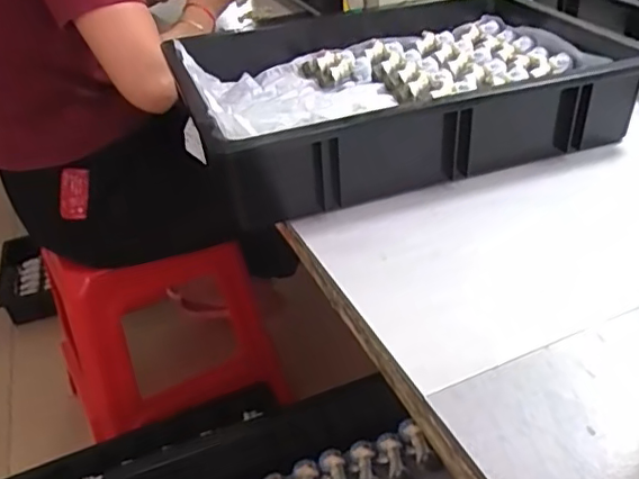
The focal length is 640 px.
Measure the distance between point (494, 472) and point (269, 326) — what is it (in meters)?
1.068

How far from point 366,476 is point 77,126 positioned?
2.066 ft

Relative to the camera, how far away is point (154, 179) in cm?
98.2

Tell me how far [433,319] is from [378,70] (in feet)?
1.299

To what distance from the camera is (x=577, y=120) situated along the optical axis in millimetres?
601

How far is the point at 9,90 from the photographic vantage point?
922mm

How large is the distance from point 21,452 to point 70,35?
3.300ft

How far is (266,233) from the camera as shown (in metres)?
1.235

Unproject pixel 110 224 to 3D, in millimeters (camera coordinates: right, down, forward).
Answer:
(-350, -26, 1077)

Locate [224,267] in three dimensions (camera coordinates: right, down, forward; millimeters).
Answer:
(-192, 56, 1296)

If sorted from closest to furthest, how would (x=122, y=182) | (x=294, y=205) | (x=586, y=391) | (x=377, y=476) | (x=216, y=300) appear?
(x=586, y=391) < (x=294, y=205) < (x=377, y=476) < (x=122, y=182) < (x=216, y=300)

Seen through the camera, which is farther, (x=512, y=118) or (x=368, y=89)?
(x=368, y=89)

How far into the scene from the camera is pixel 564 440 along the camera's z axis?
0.365 meters

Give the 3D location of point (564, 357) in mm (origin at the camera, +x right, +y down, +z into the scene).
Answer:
(160, 77, 415)

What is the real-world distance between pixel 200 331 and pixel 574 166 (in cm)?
92.4

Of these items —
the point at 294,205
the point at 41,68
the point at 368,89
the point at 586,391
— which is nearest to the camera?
the point at 586,391

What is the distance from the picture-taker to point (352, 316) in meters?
0.485

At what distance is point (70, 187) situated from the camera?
0.964 meters

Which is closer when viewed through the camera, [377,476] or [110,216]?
[377,476]

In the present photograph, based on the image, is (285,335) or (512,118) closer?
(512,118)

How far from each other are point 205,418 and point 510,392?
767 mm

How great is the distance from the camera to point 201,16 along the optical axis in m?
0.913

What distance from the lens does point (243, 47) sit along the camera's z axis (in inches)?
28.86
